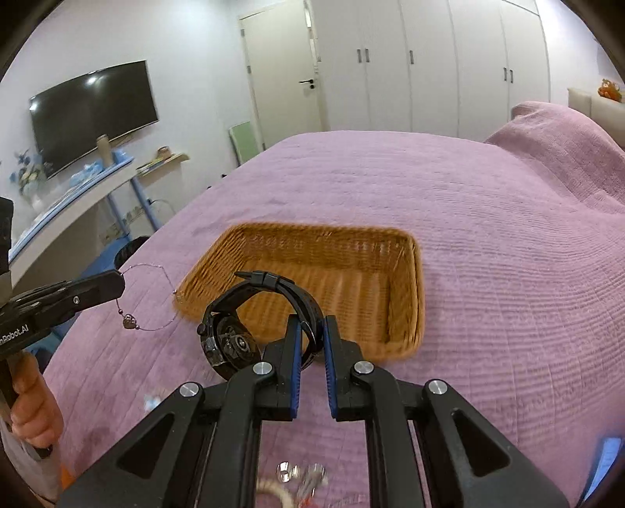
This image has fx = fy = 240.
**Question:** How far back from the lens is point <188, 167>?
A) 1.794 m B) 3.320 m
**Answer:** A)

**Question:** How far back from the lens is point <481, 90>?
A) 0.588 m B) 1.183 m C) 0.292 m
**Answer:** B)

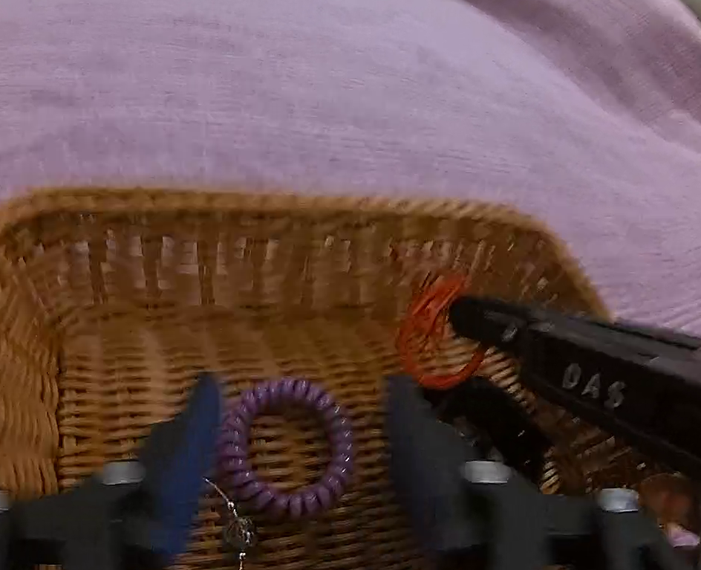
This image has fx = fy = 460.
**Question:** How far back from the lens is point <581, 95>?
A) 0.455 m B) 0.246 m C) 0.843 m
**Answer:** C)

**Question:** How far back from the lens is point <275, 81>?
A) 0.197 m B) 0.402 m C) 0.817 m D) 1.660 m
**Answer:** B)

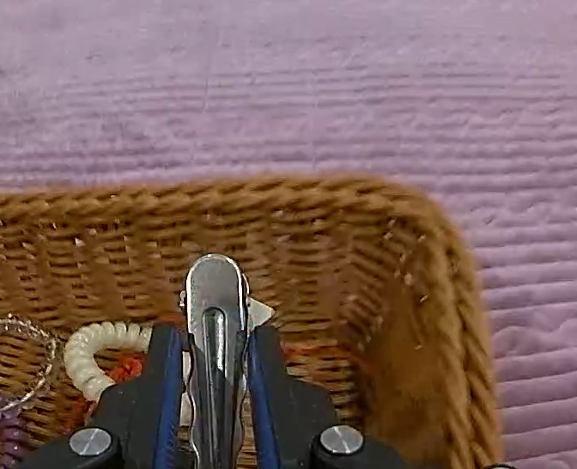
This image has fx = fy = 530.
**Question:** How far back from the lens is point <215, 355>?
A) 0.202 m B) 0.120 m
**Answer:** B)

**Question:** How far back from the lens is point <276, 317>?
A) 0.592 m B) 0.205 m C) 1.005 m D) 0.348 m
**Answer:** B)

